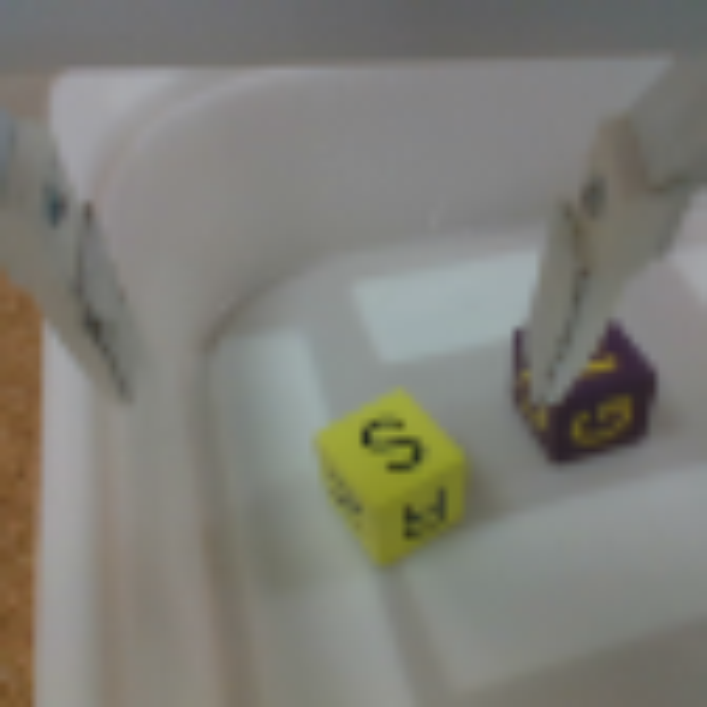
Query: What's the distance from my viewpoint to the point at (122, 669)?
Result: Approximately 7.0 inches.
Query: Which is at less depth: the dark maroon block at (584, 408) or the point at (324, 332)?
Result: The dark maroon block at (584, 408).
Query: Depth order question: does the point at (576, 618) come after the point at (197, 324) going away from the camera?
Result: No.
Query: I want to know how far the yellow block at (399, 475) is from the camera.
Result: Approximately 10.5 inches.
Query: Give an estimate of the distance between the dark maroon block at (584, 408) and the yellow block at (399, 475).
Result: Approximately 2.7 inches.
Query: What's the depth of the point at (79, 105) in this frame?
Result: Approximately 12.0 inches.
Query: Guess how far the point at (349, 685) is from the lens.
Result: Approximately 10.2 inches.
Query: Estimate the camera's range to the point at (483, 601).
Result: Approximately 10.8 inches.
